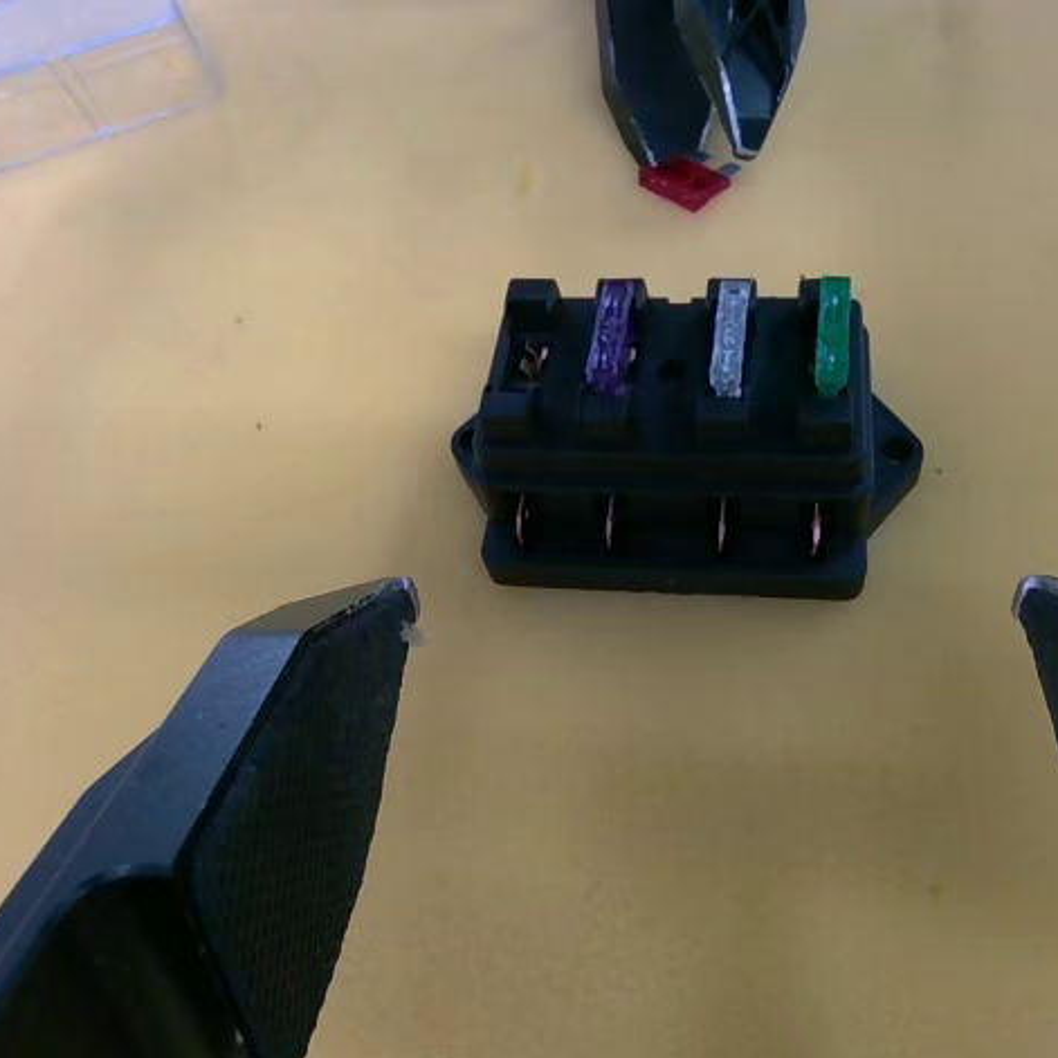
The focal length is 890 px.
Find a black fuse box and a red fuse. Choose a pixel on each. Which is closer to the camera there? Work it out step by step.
Black fuse box: pixel (657, 443), depth ≈ 13.1 cm
Red fuse: pixel (686, 180), depth ≈ 19.7 cm
Comparison: 13.1 < 19.7
Closer to the camera: black fuse box
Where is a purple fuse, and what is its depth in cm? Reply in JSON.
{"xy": [612, 353], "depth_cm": 13.5}
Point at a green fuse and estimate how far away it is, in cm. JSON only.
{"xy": [836, 290], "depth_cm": 13.5}
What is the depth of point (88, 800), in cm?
6.2
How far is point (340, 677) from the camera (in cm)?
7.9
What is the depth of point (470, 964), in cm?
12.2
